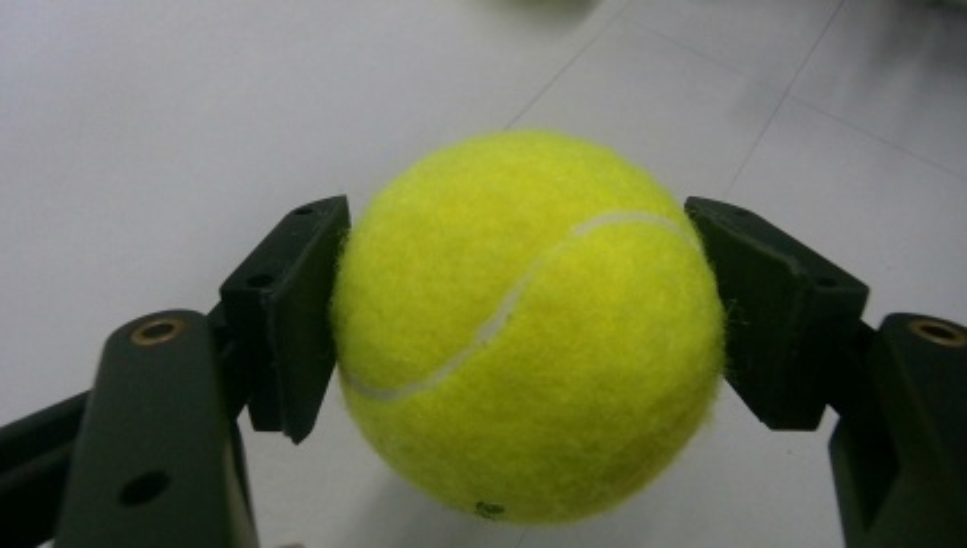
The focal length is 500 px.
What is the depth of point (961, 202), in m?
0.21
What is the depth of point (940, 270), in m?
0.19
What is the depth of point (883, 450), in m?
0.07
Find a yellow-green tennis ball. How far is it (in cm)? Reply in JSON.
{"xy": [527, 309], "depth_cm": 6.9}
